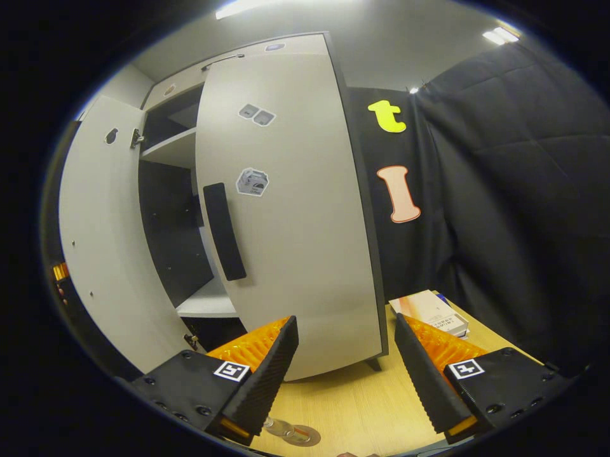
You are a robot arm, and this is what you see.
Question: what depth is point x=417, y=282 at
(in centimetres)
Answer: It's 89.5 cm away.

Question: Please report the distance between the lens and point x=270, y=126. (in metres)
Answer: About 0.301 m.

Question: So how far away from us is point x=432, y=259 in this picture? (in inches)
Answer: The depth is 34.9 in.

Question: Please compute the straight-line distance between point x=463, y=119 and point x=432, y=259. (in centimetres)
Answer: Roughly 84.8 cm.

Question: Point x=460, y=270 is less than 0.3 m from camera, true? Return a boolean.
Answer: False

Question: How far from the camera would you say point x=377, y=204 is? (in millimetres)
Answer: About 876 mm.

